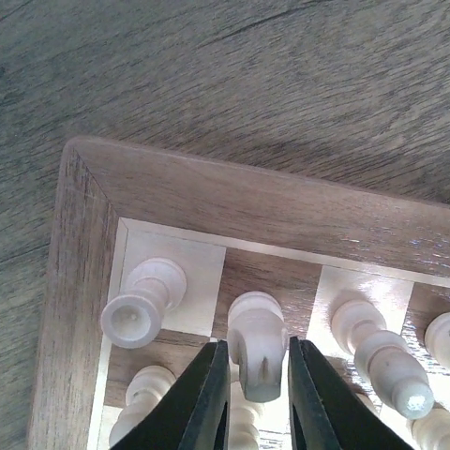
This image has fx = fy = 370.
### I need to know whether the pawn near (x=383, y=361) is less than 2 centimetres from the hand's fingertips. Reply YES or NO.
NO

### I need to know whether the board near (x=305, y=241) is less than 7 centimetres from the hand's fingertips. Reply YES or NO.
YES

